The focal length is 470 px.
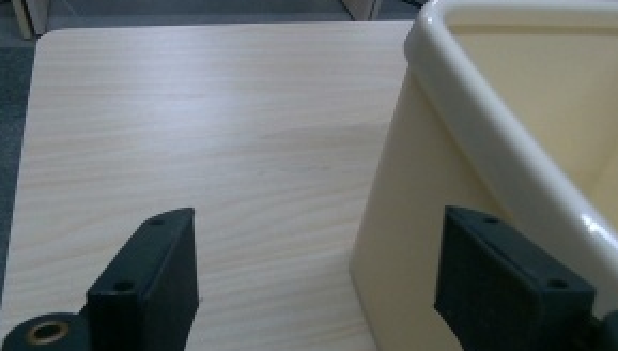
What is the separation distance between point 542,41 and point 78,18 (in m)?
1.759

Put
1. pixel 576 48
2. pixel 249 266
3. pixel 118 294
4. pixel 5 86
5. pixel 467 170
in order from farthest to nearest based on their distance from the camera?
pixel 5 86 → pixel 249 266 → pixel 576 48 → pixel 467 170 → pixel 118 294

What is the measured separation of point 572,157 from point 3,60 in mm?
1584

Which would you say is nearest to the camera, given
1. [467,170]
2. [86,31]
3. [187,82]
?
[467,170]

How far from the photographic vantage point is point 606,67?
0.240m

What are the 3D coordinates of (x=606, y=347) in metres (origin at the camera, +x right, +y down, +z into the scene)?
(0.041, 0.024, 0.064)

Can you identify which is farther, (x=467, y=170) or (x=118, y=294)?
(x=467, y=170)

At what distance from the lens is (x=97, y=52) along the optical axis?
392mm

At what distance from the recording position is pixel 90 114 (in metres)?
0.336

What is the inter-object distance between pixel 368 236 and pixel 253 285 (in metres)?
0.071

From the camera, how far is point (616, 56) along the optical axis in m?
0.238

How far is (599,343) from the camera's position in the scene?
0.066m

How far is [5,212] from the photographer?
0.993m

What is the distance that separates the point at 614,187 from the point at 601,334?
0.242m

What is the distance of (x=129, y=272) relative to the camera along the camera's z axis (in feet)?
0.237

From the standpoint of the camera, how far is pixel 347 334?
9.67 inches

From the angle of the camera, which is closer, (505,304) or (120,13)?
(505,304)

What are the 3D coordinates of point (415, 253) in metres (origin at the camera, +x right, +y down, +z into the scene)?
(0.045, 0.033, 0.198)

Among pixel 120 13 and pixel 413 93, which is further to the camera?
pixel 120 13

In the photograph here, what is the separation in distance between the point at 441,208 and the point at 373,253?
7.0 cm

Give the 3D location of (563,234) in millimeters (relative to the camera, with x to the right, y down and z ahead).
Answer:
(64, 15, 120)

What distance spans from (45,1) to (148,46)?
153.5 centimetres

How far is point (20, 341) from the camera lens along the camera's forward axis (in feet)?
0.195
